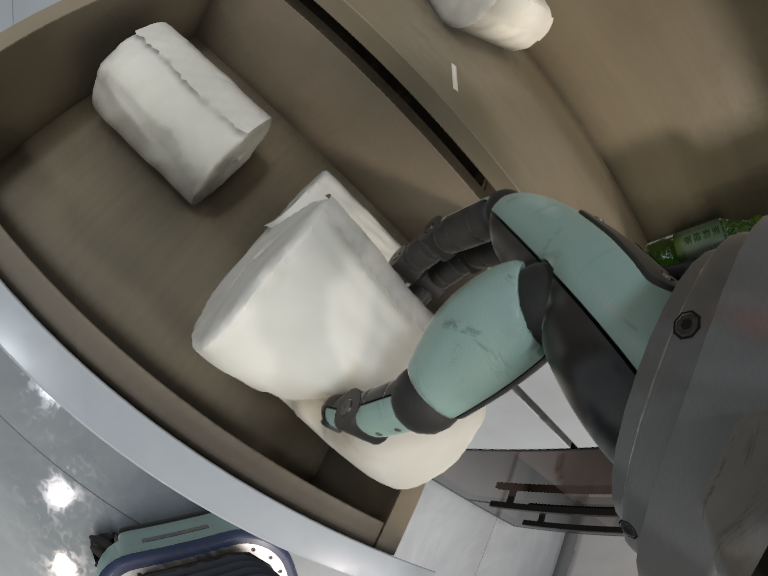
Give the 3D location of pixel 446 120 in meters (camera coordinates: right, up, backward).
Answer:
(0.047, 0.126, -0.275)

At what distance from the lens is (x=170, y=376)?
231 mm

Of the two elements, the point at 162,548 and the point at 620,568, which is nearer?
the point at 162,548

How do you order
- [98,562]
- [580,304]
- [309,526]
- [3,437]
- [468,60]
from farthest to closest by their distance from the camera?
[3,437], [98,562], [468,60], [309,526], [580,304]

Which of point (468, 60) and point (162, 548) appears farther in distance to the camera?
point (162, 548)

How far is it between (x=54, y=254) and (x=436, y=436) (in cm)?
25.9

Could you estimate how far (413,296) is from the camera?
152mm

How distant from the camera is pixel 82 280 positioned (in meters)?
0.207

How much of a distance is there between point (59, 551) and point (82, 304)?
0.816 m

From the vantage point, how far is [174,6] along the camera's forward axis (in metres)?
0.229

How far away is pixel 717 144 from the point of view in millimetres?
398

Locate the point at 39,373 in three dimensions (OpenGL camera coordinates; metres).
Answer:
(-0.122, -0.030, -0.099)

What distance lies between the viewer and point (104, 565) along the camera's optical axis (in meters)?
0.437

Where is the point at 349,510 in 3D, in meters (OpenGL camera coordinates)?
(-0.018, -0.115, -0.180)

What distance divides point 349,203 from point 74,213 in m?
0.200

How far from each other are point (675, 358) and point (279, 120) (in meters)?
0.371

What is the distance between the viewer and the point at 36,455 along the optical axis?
1.806ft

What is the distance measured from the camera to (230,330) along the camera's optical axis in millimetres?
115

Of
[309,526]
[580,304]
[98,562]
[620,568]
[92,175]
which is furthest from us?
[620,568]

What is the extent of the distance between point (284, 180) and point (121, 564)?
0.668 m

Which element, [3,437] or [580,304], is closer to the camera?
[580,304]

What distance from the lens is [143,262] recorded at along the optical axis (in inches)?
9.37

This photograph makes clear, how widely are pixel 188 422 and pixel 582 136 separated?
0.563 m
